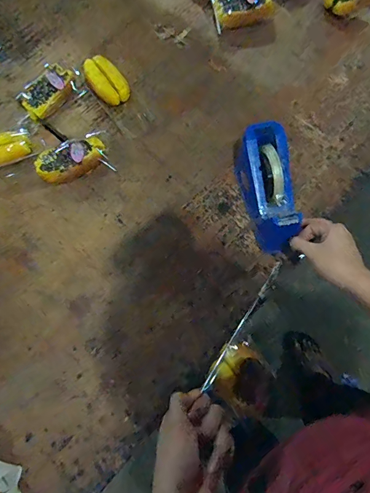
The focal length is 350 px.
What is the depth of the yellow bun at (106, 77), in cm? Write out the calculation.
Endpoints: (87, 58), (124, 102)
True size ≈ 11.9 cm
Size in pixels = √((124 − 87)² + (102 − 58)²) = 57 px
Distance from the camera = focal length × true size ÷ size in pixels = 350 × 11.9 ÷ 57 = 73.1 cm
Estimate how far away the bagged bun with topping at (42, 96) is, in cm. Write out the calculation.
Endpoints: (27, 112), (70, 69)
True size ≈ 12.3 cm
Size in pixels = √((70 − 27)² + (112 − 69)²) = 61 px
Distance from the camera = focal length × true size ÷ size in pixels = 350 × 12.3 ÷ 61 = 70.6 cm
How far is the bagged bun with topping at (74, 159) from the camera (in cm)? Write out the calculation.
Endpoints: (34, 168), (106, 152)
True size ≈ 14.0 cm
Size in pixels = √((106 − 34)² + (168 − 152)²) = 74 px
Distance from the camera = focal length × true size ÷ size in pixels = 350 × 14.0 ÷ 74 = 66.2 cm
